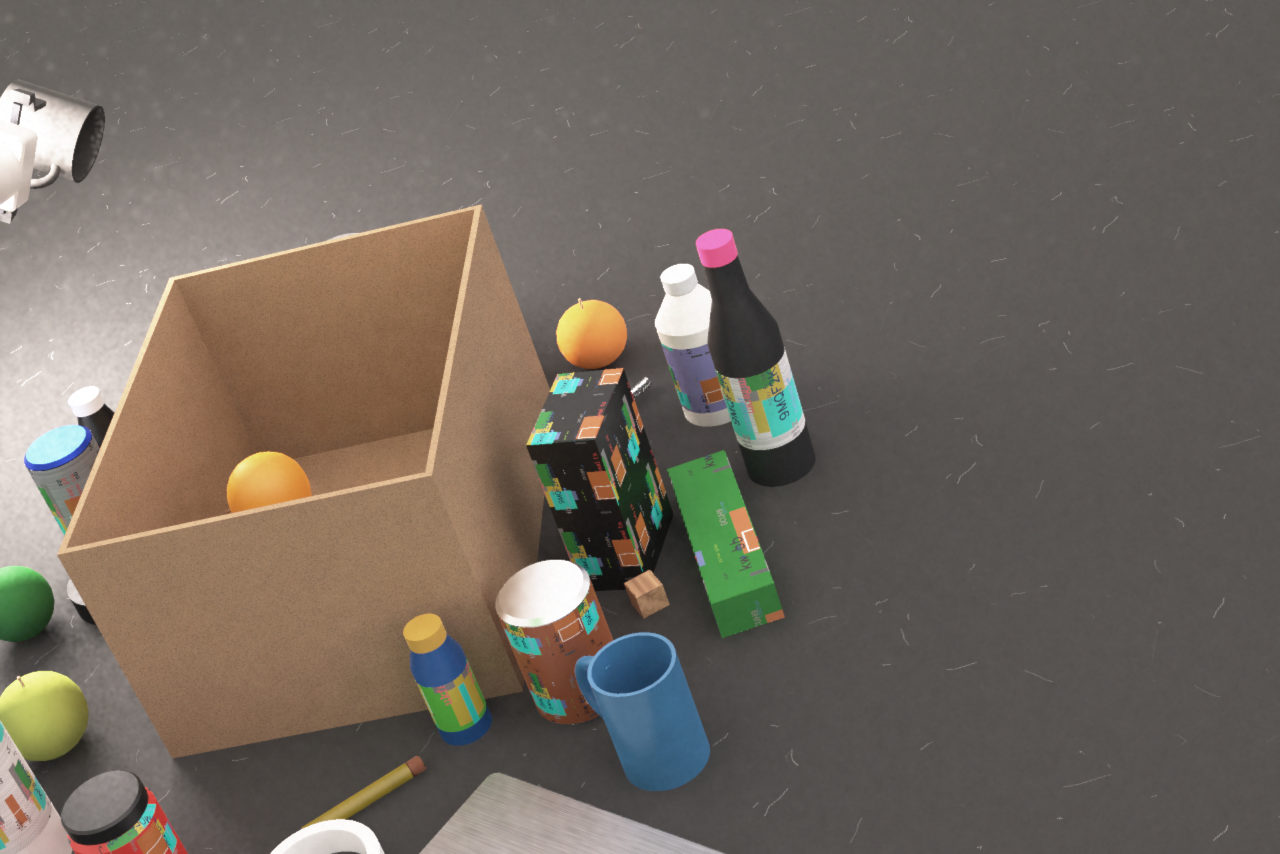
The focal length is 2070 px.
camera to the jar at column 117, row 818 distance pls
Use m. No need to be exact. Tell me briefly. 1.5 metres, roughly.
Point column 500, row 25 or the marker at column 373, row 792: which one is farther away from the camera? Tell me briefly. It's point column 500, row 25.
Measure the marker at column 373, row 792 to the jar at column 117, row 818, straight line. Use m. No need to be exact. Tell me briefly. ~0.2 metres
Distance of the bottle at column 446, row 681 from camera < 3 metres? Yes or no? yes
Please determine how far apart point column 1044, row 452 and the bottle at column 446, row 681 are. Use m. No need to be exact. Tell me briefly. Around 0.5 metres.
